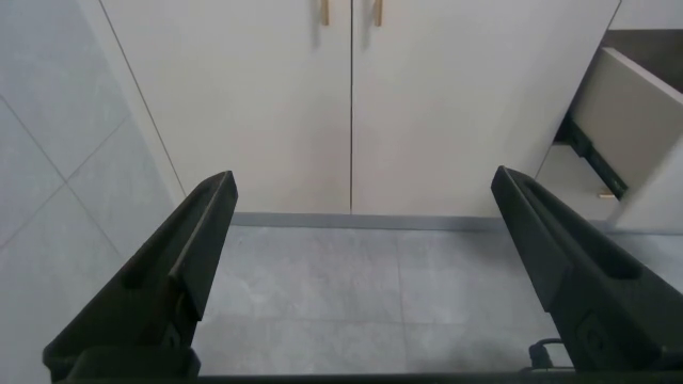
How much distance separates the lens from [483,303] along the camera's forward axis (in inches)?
33.80

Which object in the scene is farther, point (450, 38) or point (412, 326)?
point (412, 326)

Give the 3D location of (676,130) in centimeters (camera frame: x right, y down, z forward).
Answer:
(44.7, -8.8, 45.5)

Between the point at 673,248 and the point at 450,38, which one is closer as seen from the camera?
the point at 450,38

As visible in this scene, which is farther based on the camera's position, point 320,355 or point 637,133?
point 320,355

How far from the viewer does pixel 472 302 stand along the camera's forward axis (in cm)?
86.2

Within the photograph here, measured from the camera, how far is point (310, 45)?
60.6 centimetres

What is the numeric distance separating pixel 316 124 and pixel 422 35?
262 millimetres

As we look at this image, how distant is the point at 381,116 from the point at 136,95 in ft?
1.62

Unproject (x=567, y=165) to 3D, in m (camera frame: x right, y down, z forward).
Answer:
(0.505, -0.068, 0.762)

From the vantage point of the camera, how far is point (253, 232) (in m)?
1.04

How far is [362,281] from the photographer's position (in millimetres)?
919

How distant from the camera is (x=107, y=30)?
1.994 feet

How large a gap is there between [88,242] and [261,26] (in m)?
0.49

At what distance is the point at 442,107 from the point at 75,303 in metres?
0.76

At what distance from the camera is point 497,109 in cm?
67.6

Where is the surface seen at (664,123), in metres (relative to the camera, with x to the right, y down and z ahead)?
(0.449, -0.102, 0.473)

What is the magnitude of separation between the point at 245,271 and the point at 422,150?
564 mm

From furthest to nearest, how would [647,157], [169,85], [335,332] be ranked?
[335,332] → [169,85] → [647,157]

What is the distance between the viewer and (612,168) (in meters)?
0.58

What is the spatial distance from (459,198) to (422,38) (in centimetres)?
41.1

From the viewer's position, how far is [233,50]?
0.62 metres

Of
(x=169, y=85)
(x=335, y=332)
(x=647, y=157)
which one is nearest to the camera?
(x=647, y=157)
